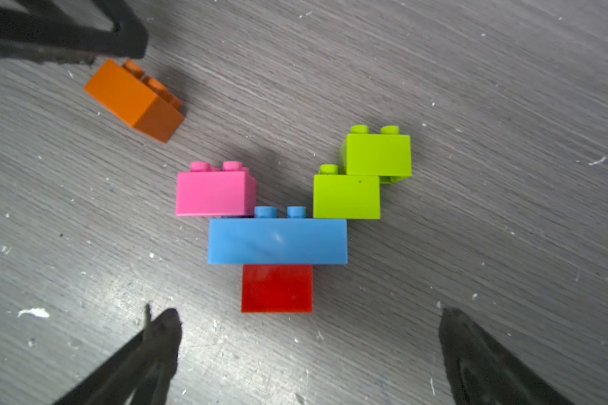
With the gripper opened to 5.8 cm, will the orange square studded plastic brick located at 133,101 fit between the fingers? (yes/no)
Yes

